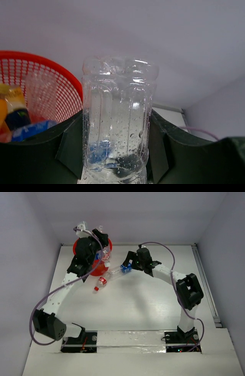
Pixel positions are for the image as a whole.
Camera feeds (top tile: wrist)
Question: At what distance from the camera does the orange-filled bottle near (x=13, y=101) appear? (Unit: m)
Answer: The orange-filled bottle near (x=13, y=101) sits about 0.310 m away.

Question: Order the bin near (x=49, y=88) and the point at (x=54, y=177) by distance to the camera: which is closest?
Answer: The point at (x=54, y=177) is nearer the lens.

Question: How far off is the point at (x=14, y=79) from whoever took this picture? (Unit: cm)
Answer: Depth: 33.6 cm.

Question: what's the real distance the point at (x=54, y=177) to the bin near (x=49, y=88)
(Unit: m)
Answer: 0.323 m or so.

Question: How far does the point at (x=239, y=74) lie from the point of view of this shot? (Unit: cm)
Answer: About 70.7 cm.

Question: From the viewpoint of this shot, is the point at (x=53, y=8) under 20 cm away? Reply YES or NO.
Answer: NO.

